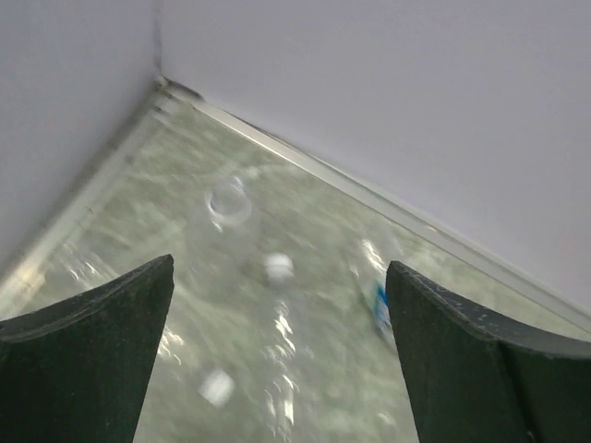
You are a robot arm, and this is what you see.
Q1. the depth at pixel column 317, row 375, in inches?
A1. 16.7 inches.

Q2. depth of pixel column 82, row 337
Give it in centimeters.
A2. It's roughly 8.5 centimeters from the lens.

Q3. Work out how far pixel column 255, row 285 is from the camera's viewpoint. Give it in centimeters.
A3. Roughly 44.2 centimeters from the viewpoint.

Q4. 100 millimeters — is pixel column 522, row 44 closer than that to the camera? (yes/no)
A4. No

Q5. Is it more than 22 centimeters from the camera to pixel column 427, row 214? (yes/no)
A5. Yes

